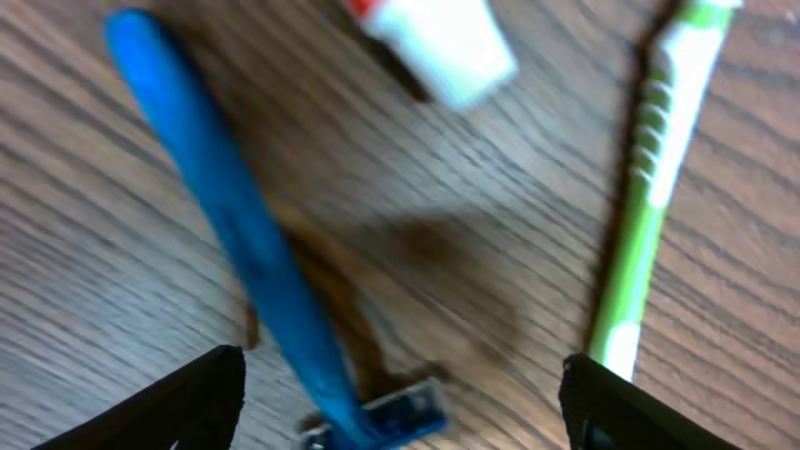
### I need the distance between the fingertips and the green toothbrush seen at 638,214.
7.3 cm

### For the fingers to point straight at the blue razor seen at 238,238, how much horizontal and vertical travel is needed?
left by 3.5 cm, then up by 3.1 cm

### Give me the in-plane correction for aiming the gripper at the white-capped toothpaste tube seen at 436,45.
right by 0.8 cm, then up by 6.9 cm

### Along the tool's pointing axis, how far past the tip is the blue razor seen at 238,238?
0.7 cm

